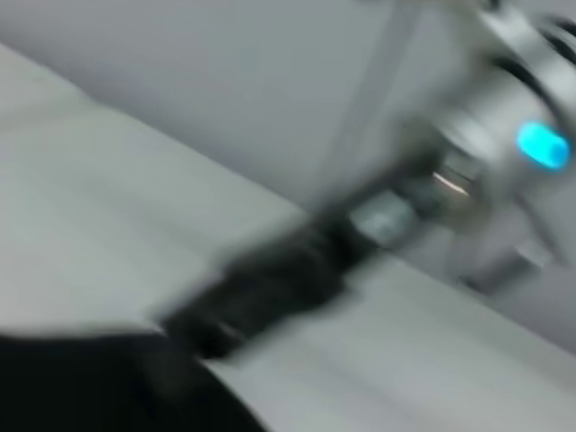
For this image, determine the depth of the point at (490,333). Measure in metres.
0.801 m, roughly.

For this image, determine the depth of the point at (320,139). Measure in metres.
0.890 m, roughly.

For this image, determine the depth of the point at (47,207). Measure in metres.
0.648 m, roughly.

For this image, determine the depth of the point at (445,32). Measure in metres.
0.839 m, roughly.

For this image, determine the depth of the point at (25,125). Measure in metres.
0.763 m, roughly.

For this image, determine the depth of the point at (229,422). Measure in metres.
0.493 m, roughly.

